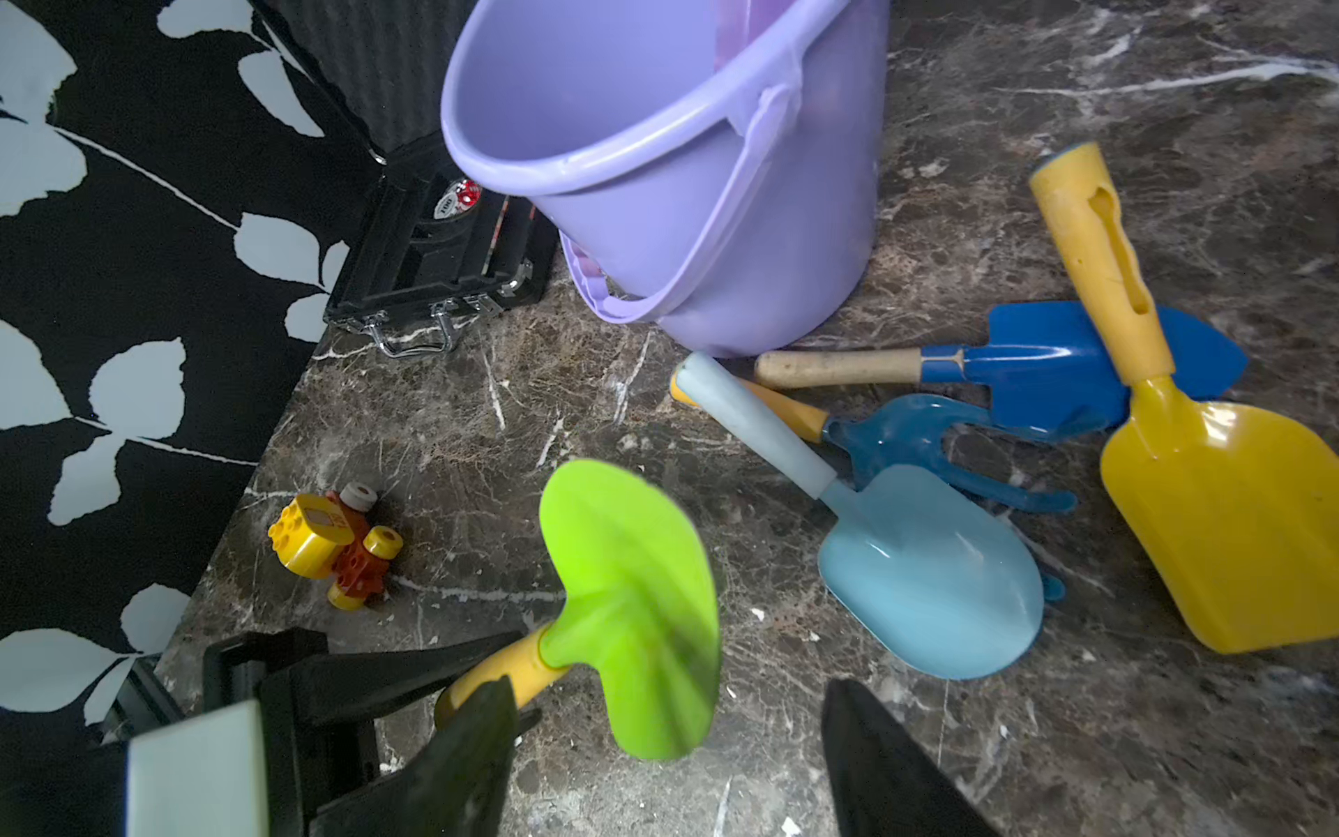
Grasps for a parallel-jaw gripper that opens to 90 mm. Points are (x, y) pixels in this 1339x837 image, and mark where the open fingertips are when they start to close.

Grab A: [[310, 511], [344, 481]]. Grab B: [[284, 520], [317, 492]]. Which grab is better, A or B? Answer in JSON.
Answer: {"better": "A", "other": "misses"}

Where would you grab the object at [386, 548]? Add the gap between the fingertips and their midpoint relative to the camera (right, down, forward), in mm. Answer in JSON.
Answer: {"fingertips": [[305, 598], [340, 484]], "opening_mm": 84, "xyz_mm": [-273, 82, 377]}

